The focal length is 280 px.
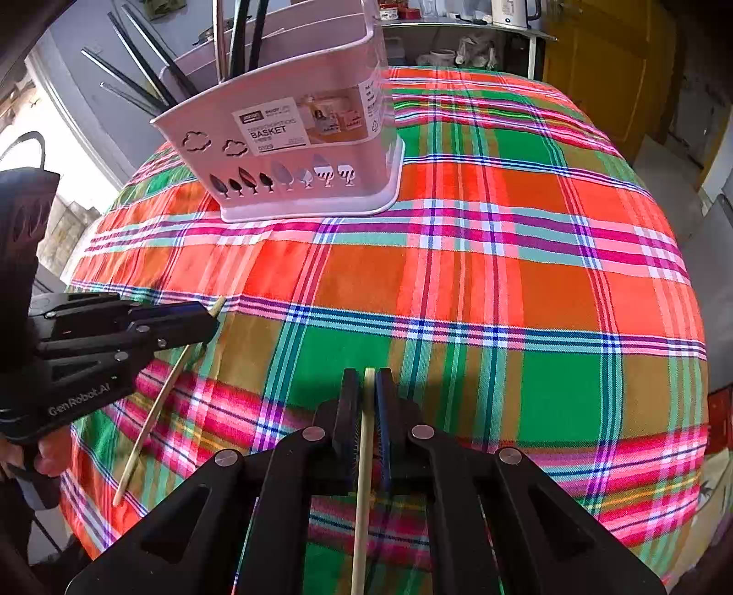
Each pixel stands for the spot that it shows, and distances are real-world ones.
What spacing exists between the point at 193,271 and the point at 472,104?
29.0 centimetres

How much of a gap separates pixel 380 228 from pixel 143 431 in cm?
20.6

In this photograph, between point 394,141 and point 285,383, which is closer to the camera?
point 285,383

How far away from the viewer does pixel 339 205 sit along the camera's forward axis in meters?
0.176

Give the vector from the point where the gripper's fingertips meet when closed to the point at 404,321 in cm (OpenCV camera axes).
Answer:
(1.9, -2.9, 0.7)

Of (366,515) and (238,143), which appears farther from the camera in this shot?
(238,143)

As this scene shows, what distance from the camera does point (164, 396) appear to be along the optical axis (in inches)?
5.59

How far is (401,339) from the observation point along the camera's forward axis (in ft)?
0.436

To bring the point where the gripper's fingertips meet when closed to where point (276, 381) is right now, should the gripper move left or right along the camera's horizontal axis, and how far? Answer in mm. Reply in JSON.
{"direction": "left", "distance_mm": 46}

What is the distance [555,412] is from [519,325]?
4.6 centimetres

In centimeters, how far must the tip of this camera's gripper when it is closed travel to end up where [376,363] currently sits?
1.1

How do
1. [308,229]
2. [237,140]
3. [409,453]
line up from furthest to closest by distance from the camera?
[308,229]
[237,140]
[409,453]

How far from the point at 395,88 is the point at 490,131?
0.173m

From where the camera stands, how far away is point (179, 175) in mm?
265

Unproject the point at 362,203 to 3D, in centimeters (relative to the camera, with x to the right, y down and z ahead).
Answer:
(-0.1, -6.6, 17.2)

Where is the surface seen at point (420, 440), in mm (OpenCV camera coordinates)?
(17, 39, 75)

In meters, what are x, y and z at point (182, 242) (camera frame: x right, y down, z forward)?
(-0.159, -0.057, 0.204)

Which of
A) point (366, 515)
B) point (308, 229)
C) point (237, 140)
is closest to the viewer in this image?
point (366, 515)

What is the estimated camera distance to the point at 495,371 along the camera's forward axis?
11.6 cm

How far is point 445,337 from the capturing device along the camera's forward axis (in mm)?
129

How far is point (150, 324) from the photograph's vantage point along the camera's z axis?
0.118m

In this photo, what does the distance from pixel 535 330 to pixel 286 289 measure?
0.136 meters

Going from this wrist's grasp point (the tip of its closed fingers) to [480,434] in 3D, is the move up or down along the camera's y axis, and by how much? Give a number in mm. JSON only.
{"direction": "down", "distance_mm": 18}

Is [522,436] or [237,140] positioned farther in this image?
[237,140]

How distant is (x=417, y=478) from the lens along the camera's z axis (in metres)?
0.066

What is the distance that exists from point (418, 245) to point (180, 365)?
0.537 feet

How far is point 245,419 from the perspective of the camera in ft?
0.424
